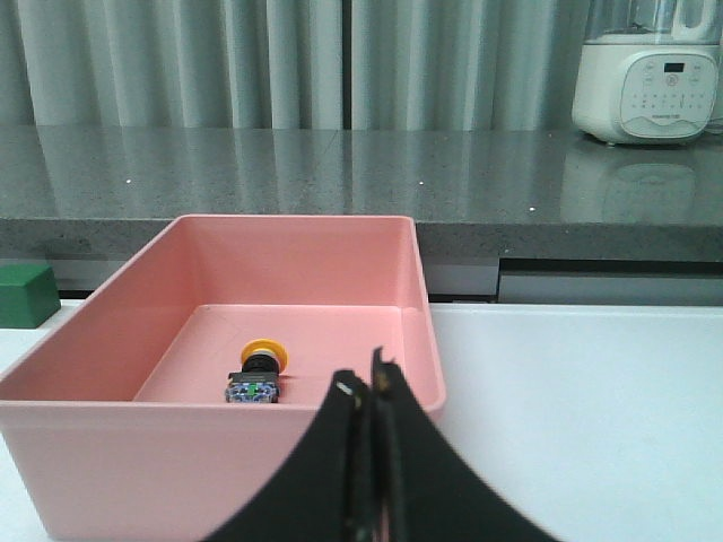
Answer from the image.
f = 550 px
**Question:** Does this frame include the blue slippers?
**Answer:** No

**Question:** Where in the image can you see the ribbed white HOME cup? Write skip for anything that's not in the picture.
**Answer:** skip

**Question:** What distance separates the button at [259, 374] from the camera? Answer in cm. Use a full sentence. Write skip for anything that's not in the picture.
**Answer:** As far as I can tell, the button at [259, 374] is 42.0 centimeters from the camera.

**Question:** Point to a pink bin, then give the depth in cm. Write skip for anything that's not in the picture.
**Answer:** [68, 418], 28.3 centimeters

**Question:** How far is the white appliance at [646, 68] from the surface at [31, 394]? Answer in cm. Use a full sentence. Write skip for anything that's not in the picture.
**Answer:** From the white appliance at [646, 68] to the surface at [31, 394] it is 92.3 centimeters.

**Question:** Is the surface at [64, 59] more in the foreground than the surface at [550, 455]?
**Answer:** No

